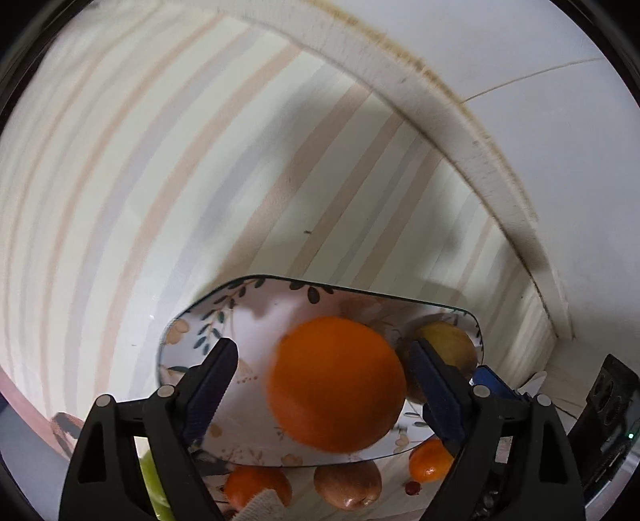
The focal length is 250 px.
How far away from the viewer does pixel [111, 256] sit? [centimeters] about 12.4 cm
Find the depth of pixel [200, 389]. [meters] about 0.073 m
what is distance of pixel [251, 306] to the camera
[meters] about 0.141 m
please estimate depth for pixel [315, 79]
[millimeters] about 147 mm
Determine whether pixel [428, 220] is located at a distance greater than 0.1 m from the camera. yes
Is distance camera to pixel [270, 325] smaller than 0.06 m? no
